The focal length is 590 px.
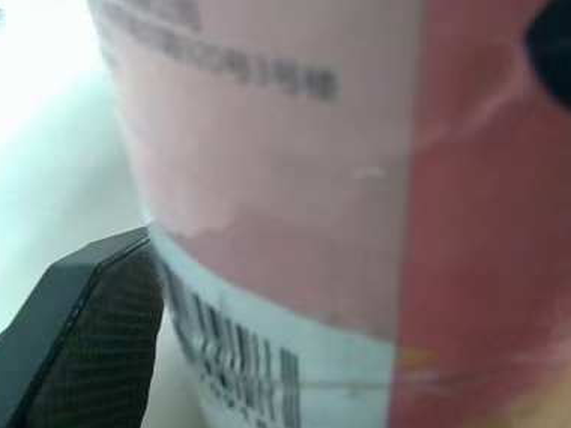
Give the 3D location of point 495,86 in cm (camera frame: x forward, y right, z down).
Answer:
(3.8, 1.4, -0.9)

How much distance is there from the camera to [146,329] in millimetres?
85

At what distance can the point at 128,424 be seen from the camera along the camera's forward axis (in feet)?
0.26

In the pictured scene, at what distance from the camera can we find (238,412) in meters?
0.06

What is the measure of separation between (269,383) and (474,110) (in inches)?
1.21

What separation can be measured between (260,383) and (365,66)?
0.03 metres

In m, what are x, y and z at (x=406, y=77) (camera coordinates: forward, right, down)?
(0.038, 0.008, -0.009)

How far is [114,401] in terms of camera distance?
0.247ft

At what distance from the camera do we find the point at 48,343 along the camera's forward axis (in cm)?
6.5

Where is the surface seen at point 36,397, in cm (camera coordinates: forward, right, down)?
(6.0, -2.4, 1.8)

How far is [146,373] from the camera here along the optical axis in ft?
0.28

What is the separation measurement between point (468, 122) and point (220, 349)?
0.03m

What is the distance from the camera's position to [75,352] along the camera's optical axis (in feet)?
0.22

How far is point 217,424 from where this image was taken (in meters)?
0.06

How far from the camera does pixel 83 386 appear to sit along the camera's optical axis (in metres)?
0.07
